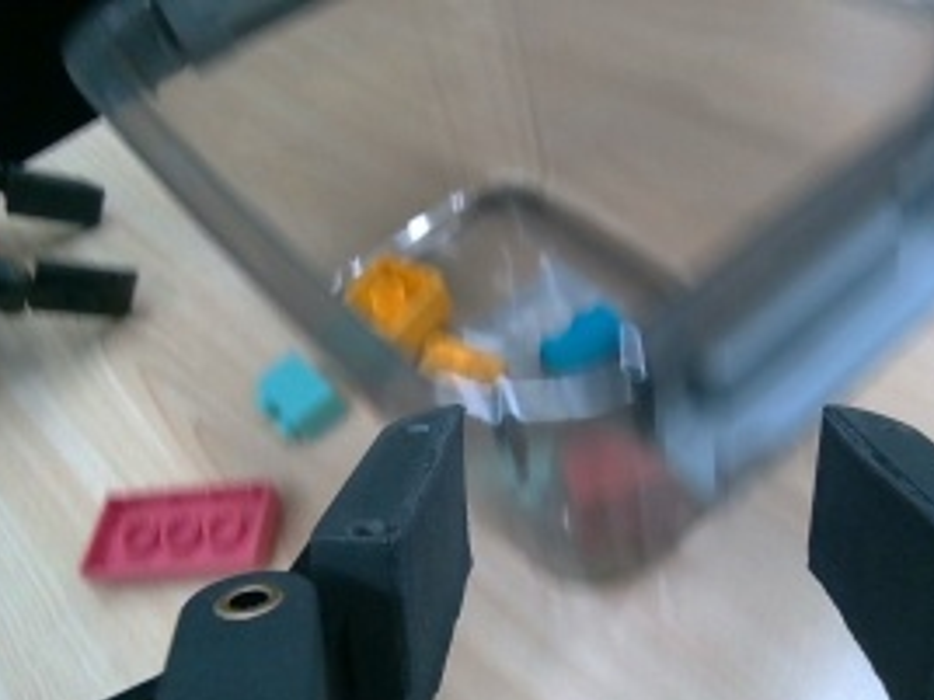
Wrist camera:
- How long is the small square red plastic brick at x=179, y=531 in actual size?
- 66 mm
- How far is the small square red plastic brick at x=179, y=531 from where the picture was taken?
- 265 mm
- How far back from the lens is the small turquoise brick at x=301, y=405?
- 282 mm
